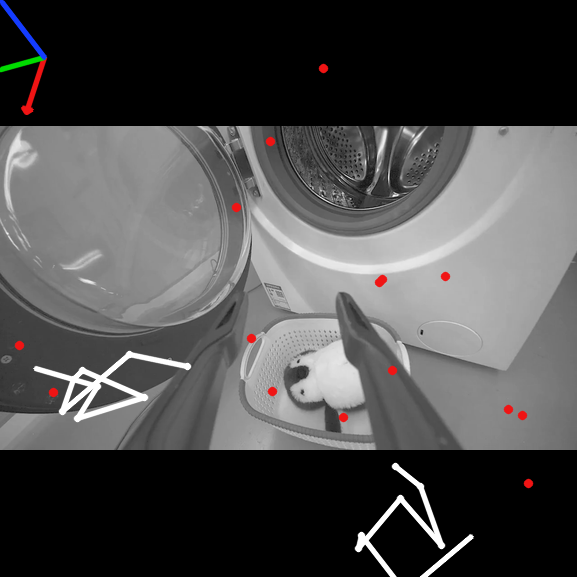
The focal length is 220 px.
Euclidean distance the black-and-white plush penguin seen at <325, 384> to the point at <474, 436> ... 284 mm
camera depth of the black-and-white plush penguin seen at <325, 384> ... 437 mm
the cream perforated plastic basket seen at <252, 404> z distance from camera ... 416 mm
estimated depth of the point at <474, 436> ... 383 mm
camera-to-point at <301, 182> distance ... 456 mm
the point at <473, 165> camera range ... 269 mm
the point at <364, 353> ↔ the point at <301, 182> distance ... 446 mm
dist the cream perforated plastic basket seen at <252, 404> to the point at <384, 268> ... 365 mm
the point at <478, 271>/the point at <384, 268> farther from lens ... the point at <384, 268>
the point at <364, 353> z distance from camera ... 79 mm
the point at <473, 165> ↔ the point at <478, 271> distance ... 155 mm
